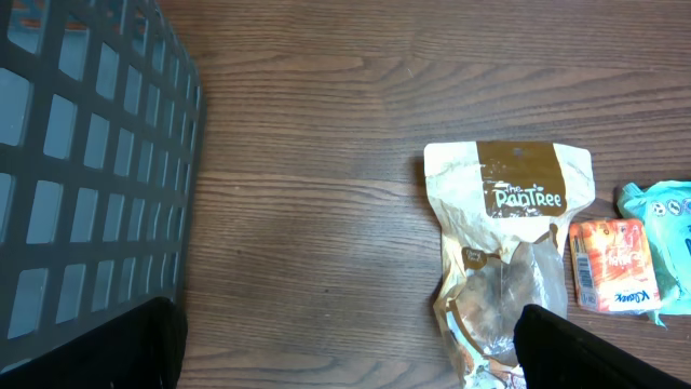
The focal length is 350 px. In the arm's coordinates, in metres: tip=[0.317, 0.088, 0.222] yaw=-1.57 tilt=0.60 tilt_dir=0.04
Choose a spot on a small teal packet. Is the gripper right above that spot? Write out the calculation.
Small teal packet: pixel (659, 205)
Spot straight below the gripper: (353, 268)
Error right in the picture ≈ 0.262 m
Error up in the picture ≈ 0.056 m
Picture right, in the arm's axes = (cos(yaw), sin(yaw)) = (cos(-1.57), sin(-1.57)) = (0.001, -1.000)
Picture up, in the arm's axes = (-sin(yaw), cos(yaw)) = (1.000, 0.001)
Move = error right × picture right + error up × picture up = 0.262 × (0.001, -1.000) + 0.056 × (1.000, 0.001) = (0.056, -0.262) m
Goal = tip + move = (0.317, 0.088) + (0.056, -0.262) = (0.373, -0.174) m
Length of the move = √(0.056² + (-0.262)²) = 0.268 m
Lined up (within 0.02 m)? 0.268 ≥ 0.02, so no
